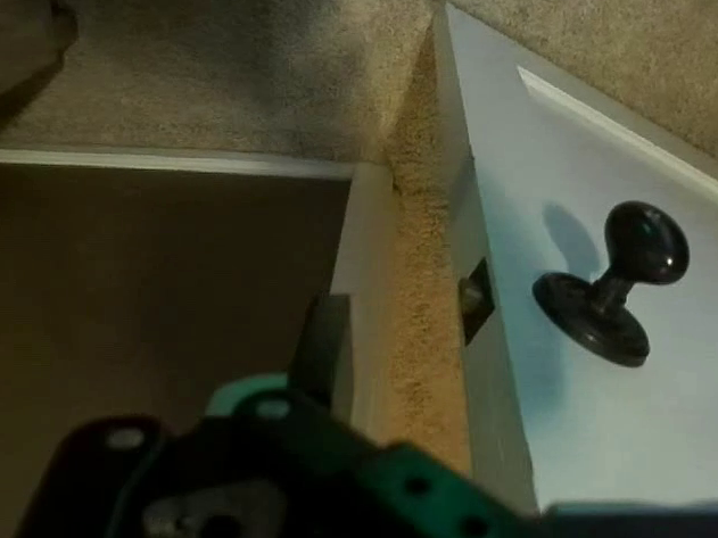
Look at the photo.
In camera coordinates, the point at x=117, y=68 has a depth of 1.32 metres.
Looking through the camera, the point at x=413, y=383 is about 1.60 metres away.
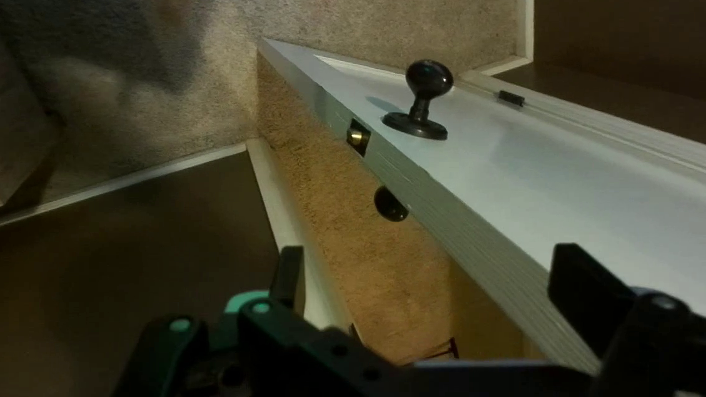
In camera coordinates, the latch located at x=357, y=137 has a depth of 0.47 metres.
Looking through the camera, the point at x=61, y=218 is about 1.14 metres away.
